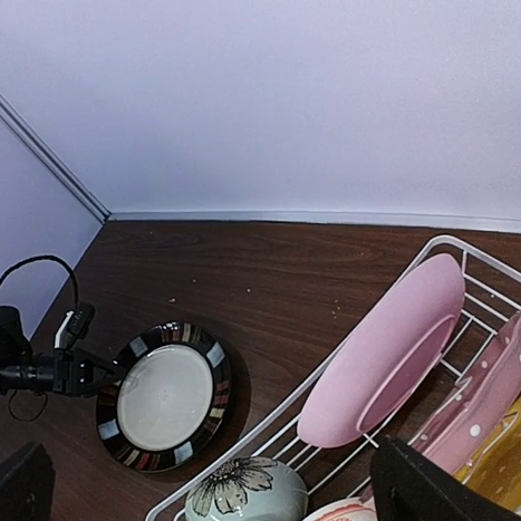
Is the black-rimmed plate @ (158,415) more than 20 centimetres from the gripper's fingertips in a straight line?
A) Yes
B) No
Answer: A) Yes
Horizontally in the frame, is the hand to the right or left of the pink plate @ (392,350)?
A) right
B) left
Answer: B) left
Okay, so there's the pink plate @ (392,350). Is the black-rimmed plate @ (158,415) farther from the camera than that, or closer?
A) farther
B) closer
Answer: A) farther
